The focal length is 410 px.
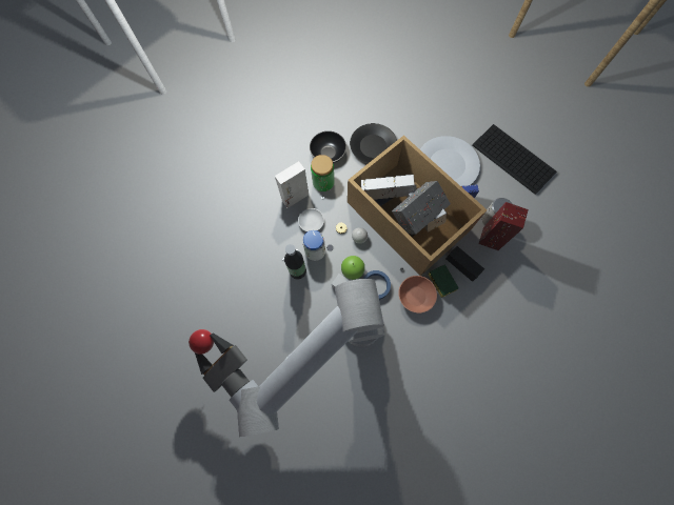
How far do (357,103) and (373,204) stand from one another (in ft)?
1.841

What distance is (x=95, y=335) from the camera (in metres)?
1.355

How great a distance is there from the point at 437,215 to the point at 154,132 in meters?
1.148

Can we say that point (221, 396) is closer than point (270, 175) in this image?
Yes

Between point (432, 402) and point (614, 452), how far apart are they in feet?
1.829

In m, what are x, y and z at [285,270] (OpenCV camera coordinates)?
(-0.179, 0.064, 1.423)

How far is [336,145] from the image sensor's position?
1.577m

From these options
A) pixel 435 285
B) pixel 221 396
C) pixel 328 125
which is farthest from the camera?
pixel 328 125

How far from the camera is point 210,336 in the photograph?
114.6 cm

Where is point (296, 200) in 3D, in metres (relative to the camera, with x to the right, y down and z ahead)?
(-0.149, -0.191, 1.491)

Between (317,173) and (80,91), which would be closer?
(317,173)

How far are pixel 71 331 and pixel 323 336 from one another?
3.015 ft

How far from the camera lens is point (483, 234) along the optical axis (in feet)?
4.656

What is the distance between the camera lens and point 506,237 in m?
1.332

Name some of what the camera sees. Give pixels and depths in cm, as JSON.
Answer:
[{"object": "plate", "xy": [454, 158], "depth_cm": 156.0}, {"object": "box", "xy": [389, 186], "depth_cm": 134.2}, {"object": "jar", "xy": [314, 245], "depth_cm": 132.4}, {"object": "sponge", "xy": [442, 281], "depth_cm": 137.4}]

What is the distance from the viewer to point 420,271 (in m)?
1.383

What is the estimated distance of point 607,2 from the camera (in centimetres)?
181.8

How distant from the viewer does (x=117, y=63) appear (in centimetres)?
172.5
